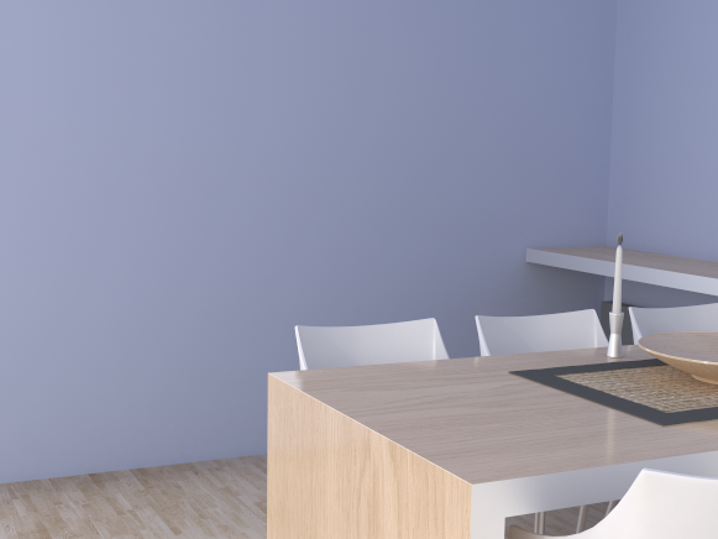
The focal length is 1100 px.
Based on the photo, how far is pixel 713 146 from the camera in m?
4.56

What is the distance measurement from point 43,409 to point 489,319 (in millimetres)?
1873

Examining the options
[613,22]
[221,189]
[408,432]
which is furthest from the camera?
[613,22]

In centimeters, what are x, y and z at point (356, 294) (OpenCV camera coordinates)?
(-1, 11, 471)

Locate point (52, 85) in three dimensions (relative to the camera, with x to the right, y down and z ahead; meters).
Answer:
(-1.13, -0.67, 4.11)

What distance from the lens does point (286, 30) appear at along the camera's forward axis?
4.46 metres

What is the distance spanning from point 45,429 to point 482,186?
212 centimetres

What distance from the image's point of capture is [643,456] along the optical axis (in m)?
2.02

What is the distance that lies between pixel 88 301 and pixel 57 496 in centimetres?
74

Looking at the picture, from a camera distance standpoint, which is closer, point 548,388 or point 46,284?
point 548,388

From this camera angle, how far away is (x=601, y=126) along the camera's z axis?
5.15 meters

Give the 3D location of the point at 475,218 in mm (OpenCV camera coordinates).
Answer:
(524, -231, 4920)

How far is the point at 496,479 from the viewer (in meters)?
1.87

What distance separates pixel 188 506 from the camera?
155 inches

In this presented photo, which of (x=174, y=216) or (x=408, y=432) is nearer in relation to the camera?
(x=408, y=432)

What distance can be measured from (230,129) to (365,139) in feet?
1.94

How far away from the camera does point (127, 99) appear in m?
4.23

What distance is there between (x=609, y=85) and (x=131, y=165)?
2291mm

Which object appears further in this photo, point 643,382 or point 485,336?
point 485,336

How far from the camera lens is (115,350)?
4.31 metres

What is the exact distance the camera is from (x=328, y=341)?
10.2 ft

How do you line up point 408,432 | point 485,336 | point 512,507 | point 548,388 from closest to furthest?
1. point 512,507
2. point 408,432
3. point 548,388
4. point 485,336

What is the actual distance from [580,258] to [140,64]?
1976 millimetres
